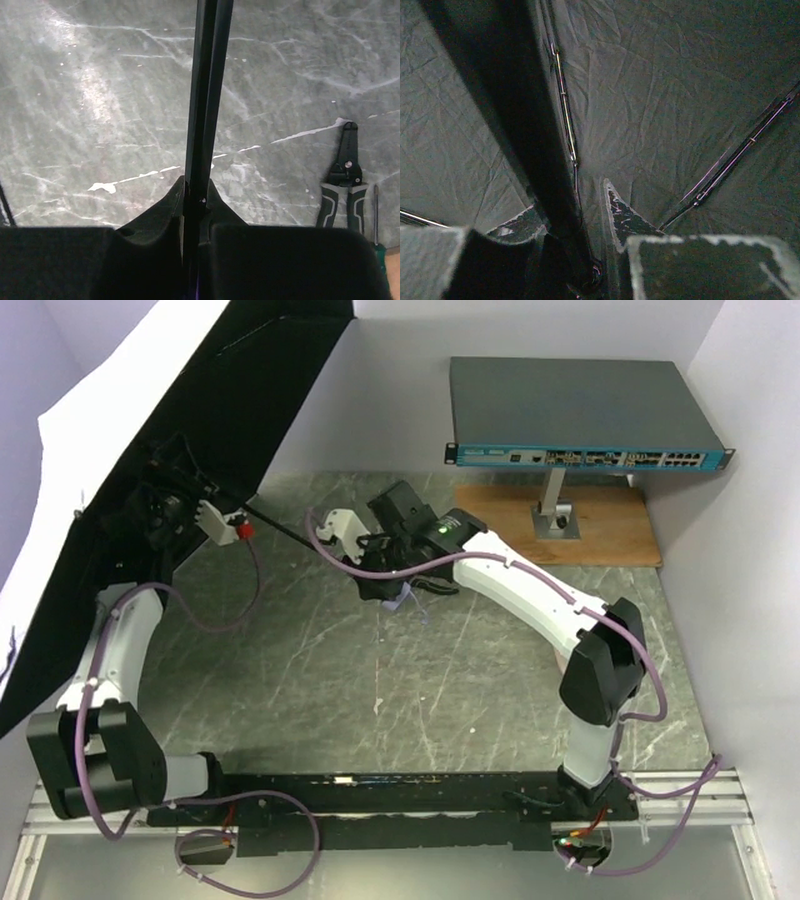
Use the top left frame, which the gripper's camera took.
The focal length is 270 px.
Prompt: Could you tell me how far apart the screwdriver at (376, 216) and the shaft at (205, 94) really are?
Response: My estimate is 33.3 cm.

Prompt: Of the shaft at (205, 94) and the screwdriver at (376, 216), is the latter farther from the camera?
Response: yes

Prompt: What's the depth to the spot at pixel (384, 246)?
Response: The camera is 33.8 cm from the spot at pixel (384, 246).

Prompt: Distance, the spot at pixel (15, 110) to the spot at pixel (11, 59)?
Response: About 5.8 cm.

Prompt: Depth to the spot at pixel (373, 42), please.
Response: The depth is 30.3 cm.

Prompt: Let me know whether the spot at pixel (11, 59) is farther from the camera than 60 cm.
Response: no

